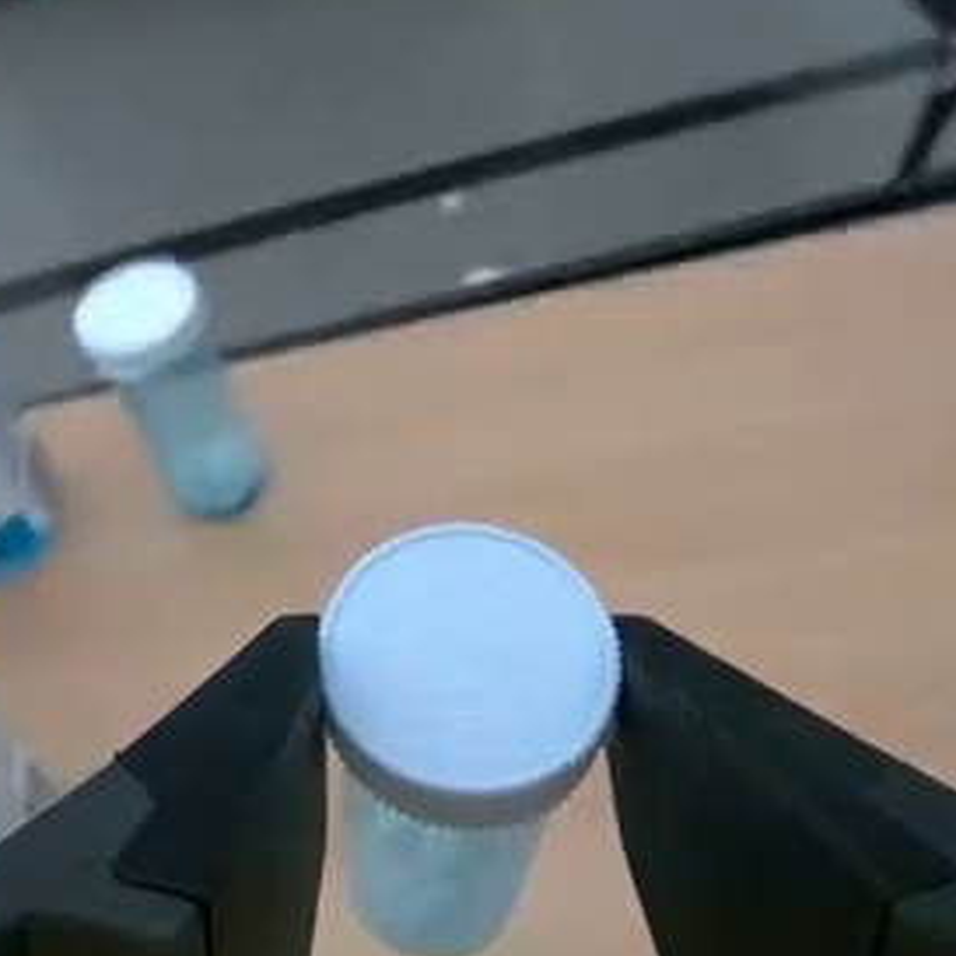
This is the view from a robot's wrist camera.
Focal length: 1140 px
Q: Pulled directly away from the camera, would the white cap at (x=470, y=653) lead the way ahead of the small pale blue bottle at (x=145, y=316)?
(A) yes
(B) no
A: (B)
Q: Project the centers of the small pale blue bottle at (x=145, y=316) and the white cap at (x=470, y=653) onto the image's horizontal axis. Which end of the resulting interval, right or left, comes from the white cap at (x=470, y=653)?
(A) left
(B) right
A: (B)
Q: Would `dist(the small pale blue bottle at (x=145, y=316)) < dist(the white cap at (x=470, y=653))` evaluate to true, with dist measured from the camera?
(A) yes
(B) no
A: (B)
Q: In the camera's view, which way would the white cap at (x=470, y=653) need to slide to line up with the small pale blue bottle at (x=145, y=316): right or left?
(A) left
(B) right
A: (A)
